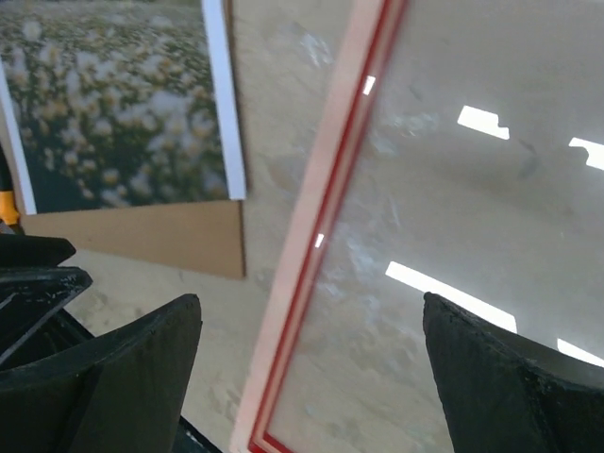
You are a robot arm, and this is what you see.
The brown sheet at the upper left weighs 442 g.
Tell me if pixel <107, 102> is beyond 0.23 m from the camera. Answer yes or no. yes
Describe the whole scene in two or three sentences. A dark picture or print scattered with pale specks lies at the upper left over a plain brown sheet, on a light patterned surface. To its right is a glossy, see-through or reflective area with a red and pale pink edge and bright white reflections. Black gripper fingers show along the bottom, and another black object sits at the left edge.
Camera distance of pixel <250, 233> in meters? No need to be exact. Approximately 0.30 m.
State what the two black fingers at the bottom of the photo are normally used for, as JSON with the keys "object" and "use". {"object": "gripper fingers", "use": "grasping and holding objects"}
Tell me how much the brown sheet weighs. The brown sheet weighs 442 g.
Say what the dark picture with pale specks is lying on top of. It is lying on top of a plain brown sheet or board.
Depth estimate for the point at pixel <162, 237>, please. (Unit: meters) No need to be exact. That's 0.34 m.
